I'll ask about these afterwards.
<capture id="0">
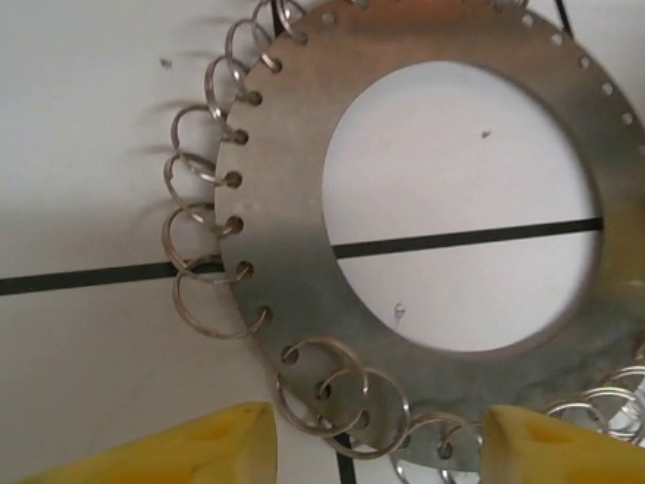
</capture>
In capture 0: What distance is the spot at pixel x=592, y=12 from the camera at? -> I'd say 19.5 cm.
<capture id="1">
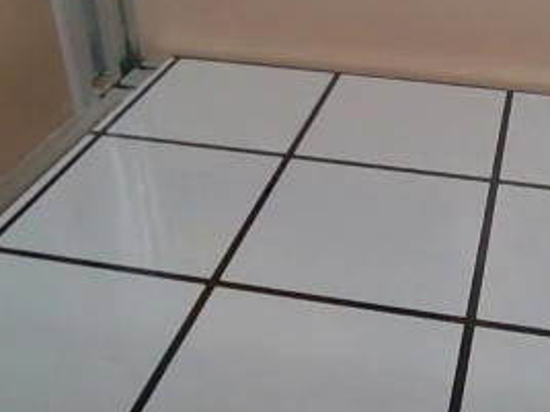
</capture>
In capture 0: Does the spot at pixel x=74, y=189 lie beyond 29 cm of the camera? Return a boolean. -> false
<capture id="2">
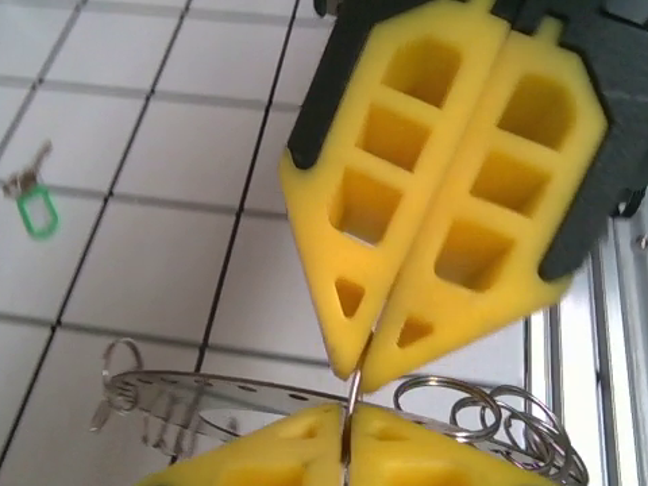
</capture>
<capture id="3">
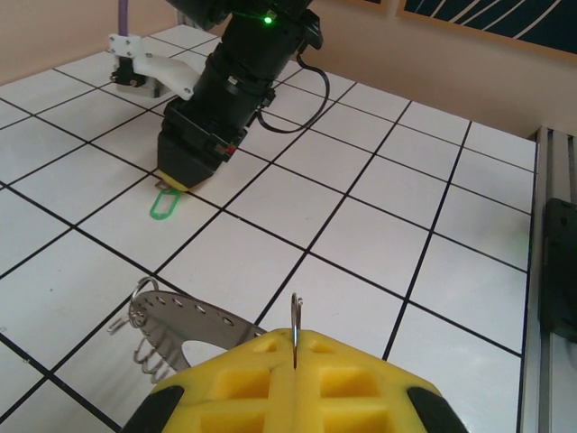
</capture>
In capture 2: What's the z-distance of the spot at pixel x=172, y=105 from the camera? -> About 43.2 cm from the camera.
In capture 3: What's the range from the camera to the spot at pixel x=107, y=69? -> I'd say 56.7 cm.
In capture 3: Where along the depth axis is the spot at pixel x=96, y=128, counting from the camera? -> The depth is 45.0 cm.
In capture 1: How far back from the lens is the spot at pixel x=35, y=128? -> The camera is 50.1 cm from the spot at pixel x=35, y=128.
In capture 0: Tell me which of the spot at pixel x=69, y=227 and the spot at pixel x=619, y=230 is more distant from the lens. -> The spot at pixel x=619, y=230 is further away.
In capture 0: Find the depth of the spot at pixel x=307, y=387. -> 14.0 cm from the camera.
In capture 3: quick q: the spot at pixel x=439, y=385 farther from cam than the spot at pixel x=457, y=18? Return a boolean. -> false
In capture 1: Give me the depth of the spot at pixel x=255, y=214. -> Looks like 36.0 cm.
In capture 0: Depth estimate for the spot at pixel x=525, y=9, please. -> Estimated at 18.3 cm.
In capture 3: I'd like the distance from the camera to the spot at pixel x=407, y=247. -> It's 36.1 cm away.
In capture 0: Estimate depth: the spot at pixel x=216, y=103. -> Roughly 15.6 cm from the viewpoint.
